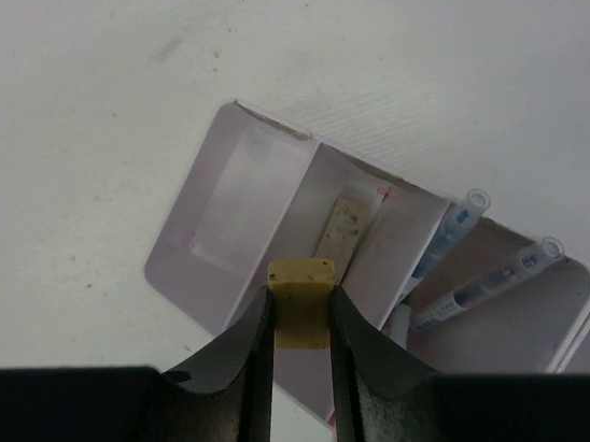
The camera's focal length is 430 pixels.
The real-world distance between the yellow eraser near [301, 279] and the white organizer near [237, 188] is approximately 131 mm.
Measured in 3D, the distance from the surface at [102, 30] to the surface at [27, 76] is 54 mm.
The camera is separated from the white organizer near [237, 188] by 259 mm.
Of the surface at [159, 122] and the yellow eraser near [301, 279], the camera is farther from the surface at [159, 122].
Of the two, the surface at [27, 76] and the surface at [589, 302], the one nearest the camera is the surface at [589, 302].
The range from the camera to the surface at [102, 30] is 256 mm.
